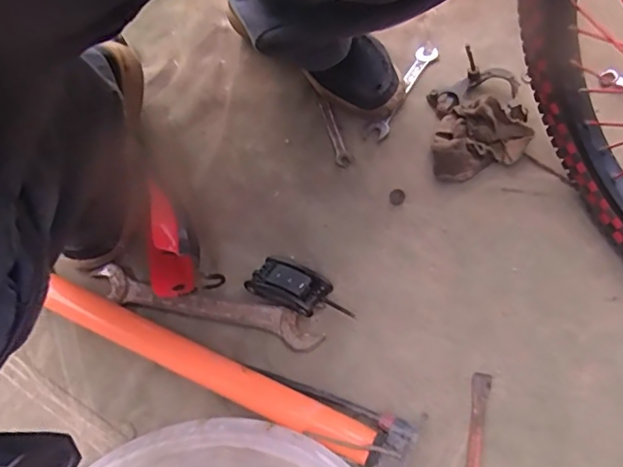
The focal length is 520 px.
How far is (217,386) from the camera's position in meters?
0.567

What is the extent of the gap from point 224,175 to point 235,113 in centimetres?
8.8

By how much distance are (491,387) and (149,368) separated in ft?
1.204

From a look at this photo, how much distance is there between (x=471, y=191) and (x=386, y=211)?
0.106 m

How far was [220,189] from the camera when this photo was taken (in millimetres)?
682

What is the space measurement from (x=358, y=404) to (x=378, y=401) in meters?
0.023

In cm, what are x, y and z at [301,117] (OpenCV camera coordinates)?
(-0.9, -14.9, 69.1)

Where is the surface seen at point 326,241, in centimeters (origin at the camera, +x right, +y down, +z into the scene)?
(2.1, 0.9, 62.5)

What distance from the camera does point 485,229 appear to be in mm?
582

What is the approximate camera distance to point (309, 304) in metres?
0.574

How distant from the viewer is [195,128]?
72.1 cm

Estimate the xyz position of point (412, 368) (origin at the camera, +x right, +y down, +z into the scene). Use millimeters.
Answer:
(109, 145, 553)

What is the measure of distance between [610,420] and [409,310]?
23.4 centimetres

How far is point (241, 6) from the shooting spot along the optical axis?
25.94 inches

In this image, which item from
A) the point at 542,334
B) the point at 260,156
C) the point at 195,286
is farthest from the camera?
the point at 260,156

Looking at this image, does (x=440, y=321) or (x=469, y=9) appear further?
(x=469, y=9)

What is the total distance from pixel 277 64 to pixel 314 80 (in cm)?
6.9

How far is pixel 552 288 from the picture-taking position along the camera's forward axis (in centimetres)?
53.8

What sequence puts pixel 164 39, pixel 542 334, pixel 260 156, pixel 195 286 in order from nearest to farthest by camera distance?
pixel 542 334, pixel 195 286, pixel 260 156, pixel 164 39

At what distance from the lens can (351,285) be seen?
595 mm

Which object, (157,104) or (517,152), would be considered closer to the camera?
(517,152)

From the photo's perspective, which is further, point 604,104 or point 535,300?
point 604,104

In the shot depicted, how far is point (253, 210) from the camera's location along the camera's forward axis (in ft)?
2.176
